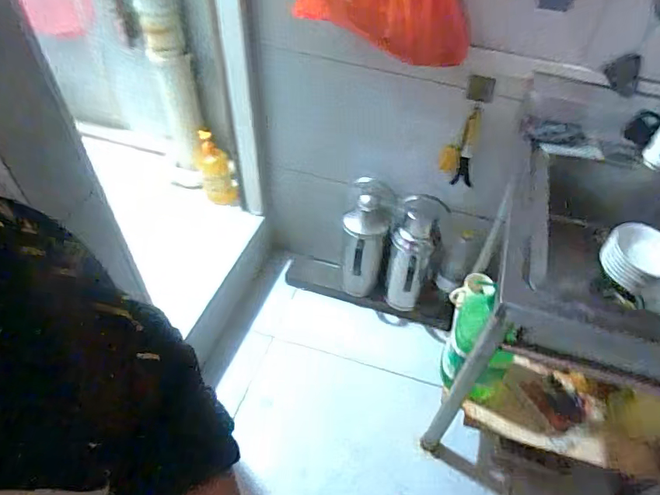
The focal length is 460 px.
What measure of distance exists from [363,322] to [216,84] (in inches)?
36.50

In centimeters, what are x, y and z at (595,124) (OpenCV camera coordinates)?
(61.8, -28.7, 102.8)

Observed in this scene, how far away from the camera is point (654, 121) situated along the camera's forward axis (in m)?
0.958

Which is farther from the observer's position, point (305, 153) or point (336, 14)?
point (305, 153)

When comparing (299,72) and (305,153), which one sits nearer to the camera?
(299,72)

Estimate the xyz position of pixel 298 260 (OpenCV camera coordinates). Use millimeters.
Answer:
(-112, 46, 1695)

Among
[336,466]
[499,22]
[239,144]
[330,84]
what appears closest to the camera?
[499,22]

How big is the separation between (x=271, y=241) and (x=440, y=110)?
0.777 metres

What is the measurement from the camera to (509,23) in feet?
3.184

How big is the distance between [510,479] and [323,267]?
890mm

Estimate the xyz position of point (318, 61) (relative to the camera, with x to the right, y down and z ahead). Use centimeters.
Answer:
(-2.9, -49.3, 121.4)

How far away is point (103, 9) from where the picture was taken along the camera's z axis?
4.707ft

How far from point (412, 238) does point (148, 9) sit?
40.50 inches

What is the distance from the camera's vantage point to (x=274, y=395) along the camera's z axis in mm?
1566

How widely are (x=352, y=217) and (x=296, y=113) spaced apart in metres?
0.356

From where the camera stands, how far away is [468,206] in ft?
4.355

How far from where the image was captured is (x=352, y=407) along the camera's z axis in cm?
150.3

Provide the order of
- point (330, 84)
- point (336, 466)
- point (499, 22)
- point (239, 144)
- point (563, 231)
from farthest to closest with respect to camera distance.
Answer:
point (239, 144) > point (336, 466) > point (330, 84) > point (563, 231) > point (499, 22)

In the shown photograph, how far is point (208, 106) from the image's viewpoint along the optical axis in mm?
1560

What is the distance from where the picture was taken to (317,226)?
1.633m

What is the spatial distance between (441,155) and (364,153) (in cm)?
23.8

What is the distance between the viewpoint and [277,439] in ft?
4.939

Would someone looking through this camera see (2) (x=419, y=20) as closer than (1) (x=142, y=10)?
Yes
